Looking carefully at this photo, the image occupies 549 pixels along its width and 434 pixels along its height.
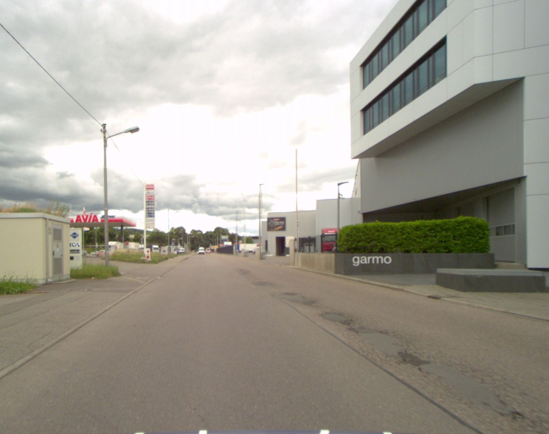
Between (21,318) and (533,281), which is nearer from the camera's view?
(21,318)

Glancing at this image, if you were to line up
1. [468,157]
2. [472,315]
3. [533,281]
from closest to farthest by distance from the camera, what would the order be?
[472,315] → [533,281] → [468,157]

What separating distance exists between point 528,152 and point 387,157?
38.9 feet

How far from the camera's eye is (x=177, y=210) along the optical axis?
58.2 meters

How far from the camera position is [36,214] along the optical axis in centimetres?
1371

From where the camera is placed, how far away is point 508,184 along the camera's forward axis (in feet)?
64.7

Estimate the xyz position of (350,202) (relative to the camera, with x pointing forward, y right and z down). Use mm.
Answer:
(62479, 11474, -2098)

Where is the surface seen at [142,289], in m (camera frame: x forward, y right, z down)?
(14.13, -5.58, 3.01)

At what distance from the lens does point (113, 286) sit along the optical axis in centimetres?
1436

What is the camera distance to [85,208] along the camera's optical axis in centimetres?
6709

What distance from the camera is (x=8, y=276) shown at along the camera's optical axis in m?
13.0

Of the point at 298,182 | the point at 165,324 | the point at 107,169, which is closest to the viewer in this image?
the point at 165,324

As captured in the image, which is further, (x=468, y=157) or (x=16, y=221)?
(x=468, y=157)

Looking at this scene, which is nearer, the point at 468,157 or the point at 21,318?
the point at 21,318

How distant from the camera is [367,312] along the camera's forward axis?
9231 millimetres

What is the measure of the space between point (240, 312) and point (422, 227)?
1230 cm

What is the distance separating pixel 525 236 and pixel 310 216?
63.2 metres

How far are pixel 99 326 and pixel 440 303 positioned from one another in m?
9.09

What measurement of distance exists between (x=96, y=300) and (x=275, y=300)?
5.74 m

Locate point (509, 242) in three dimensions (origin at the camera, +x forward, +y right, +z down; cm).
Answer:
(2038, 1115, 143)

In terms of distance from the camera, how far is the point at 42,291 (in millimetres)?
11702

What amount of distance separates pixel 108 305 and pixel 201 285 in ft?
19.8

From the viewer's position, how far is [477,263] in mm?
17892
